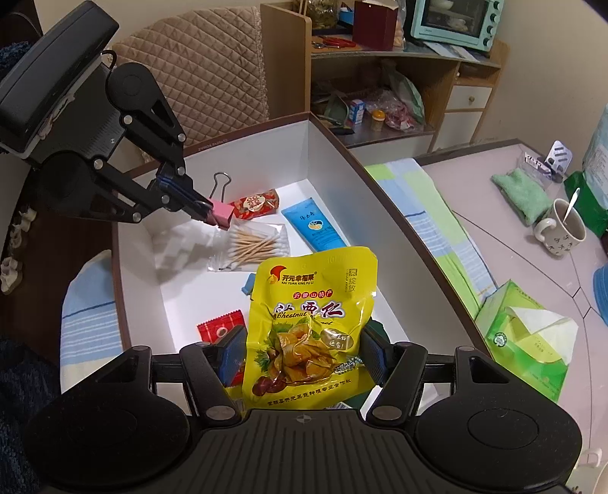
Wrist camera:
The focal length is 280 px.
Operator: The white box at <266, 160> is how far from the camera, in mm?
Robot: approx. 346 mm
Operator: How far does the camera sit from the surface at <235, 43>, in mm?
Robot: approx. 609 mm
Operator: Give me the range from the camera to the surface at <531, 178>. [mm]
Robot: approx. 420 mm
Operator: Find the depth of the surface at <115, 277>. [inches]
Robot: approx. 8.2 in
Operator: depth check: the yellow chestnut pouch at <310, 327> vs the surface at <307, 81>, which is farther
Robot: the surface at <307, 81>
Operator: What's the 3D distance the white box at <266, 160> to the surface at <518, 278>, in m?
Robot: approx. 0.400 m
